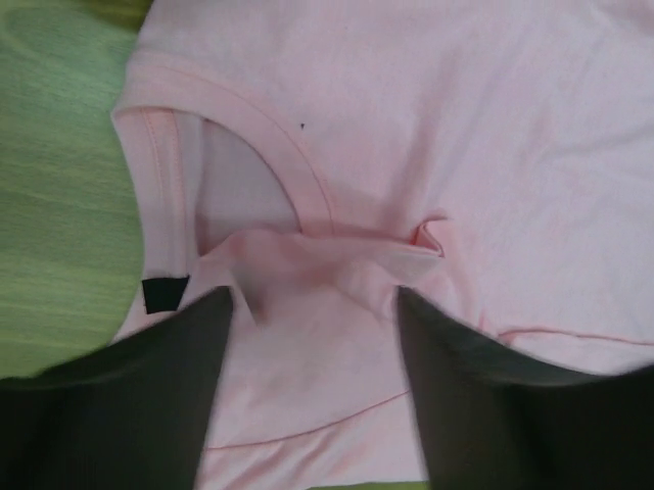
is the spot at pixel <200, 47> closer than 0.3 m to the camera Yep
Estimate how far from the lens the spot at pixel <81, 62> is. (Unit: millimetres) 156 mm
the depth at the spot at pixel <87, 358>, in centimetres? 8.4 cm
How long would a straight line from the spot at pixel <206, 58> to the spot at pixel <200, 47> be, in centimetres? 0.5 cm
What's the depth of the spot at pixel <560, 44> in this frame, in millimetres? 208 mm
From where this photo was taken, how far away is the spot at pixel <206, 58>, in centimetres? 16.7 cm
